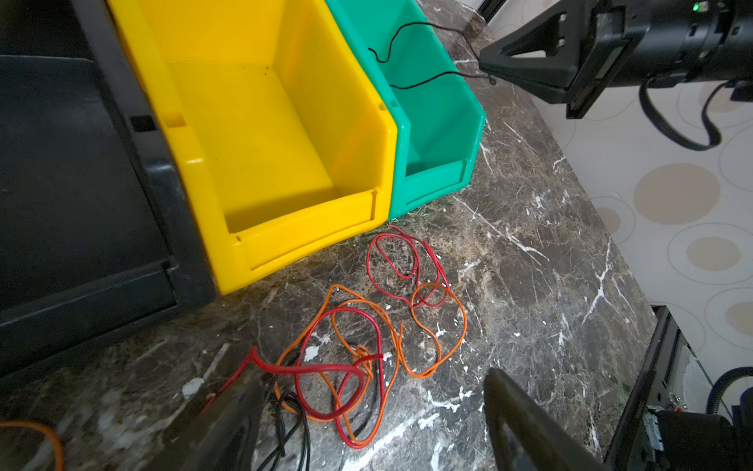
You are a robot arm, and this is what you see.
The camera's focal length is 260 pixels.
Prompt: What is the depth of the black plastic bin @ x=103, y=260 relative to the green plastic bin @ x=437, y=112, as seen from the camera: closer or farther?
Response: closer

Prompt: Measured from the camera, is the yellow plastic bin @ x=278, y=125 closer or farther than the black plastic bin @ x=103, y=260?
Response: farther

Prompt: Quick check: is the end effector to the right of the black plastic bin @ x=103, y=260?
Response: yes

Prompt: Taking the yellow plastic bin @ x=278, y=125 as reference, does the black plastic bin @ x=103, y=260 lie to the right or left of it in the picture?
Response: left

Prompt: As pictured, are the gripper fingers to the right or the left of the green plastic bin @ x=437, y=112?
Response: left

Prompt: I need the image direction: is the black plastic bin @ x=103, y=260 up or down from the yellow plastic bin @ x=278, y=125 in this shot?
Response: down

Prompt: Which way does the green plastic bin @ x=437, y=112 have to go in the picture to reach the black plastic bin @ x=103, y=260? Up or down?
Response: down

